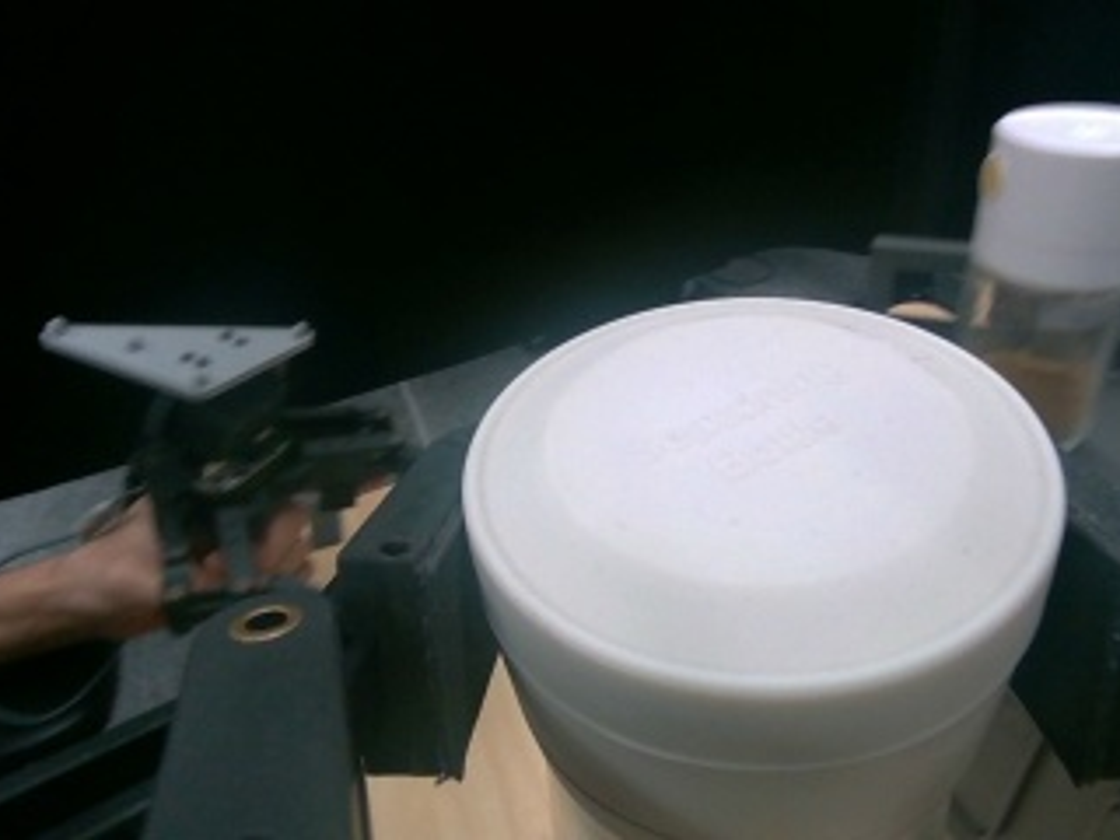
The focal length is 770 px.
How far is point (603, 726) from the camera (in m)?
0.069
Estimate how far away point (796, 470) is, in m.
0.080
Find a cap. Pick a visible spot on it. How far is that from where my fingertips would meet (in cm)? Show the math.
Where the fingertips would meet: at (727, 465), depth ≈ 11.2 cm
Cap: at (764, 463), depth ≈ 8.1 cm
Ahead = object depth - fingertip depth = 8.1 - 11.2 = -3.1 cm
Right of the fingertips ≈ 0.1 cm
Down from the fingertips ≈ -0.2 cm
Total distance = √(ahead² + right² + down²) = √((-3.1)² + 0.1² + (-0.2)²) = 3.1 cm
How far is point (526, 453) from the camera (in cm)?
8.4
